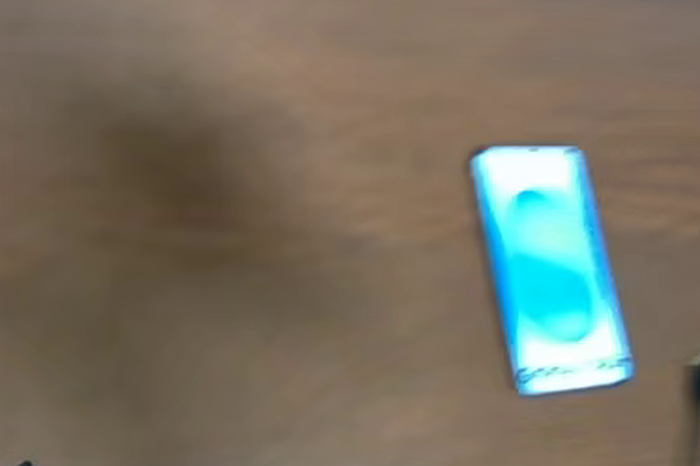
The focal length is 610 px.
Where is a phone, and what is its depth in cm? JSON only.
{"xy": [549, 259], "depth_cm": 37.2}
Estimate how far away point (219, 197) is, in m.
0.342
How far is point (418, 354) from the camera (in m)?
0.346
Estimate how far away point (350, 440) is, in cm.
32.4
